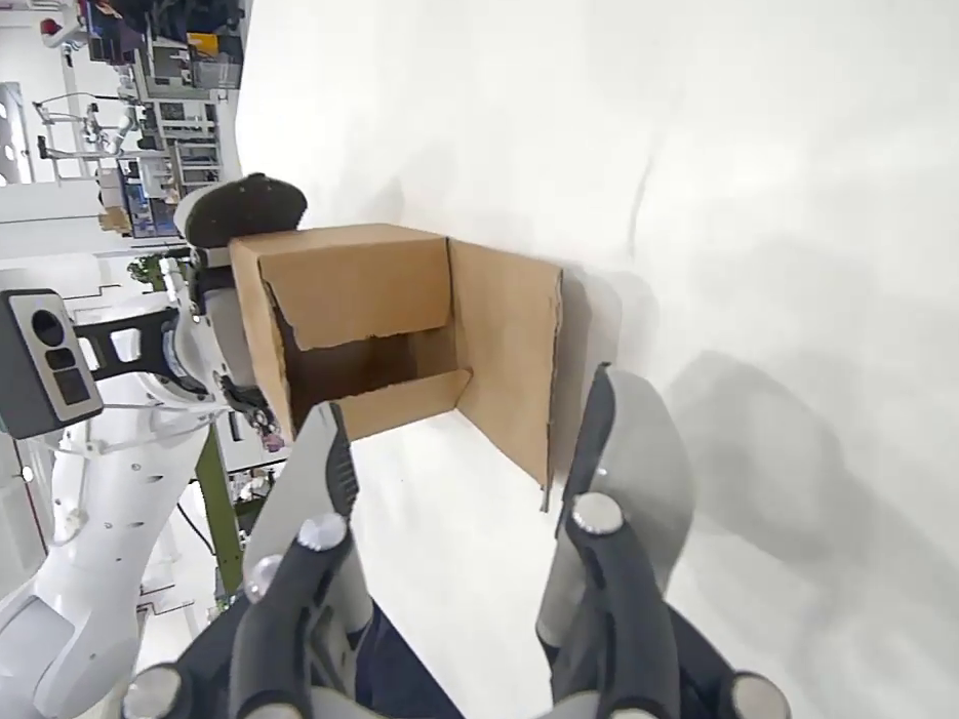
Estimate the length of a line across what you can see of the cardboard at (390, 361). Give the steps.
Physical size ~ 8.4 cm
Opposite edges: (377, 432), (416, 231)
Size in pixels = sqrt((416 - 377)**2 + (432 - 231)**2) = 205 px
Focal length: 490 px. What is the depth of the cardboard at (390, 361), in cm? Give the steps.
Distance from the camera = focal length * physical size / size in pixels = 490 * 8.4 / 205 = 20.1 cm
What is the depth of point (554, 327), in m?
0.149
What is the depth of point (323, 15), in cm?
29.1
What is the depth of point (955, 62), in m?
0.062
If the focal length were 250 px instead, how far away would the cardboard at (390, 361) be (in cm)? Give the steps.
Distance from the camera = focal length * physical size / size in pixels = 250 * 8.4 / 205 = 10.2 cm
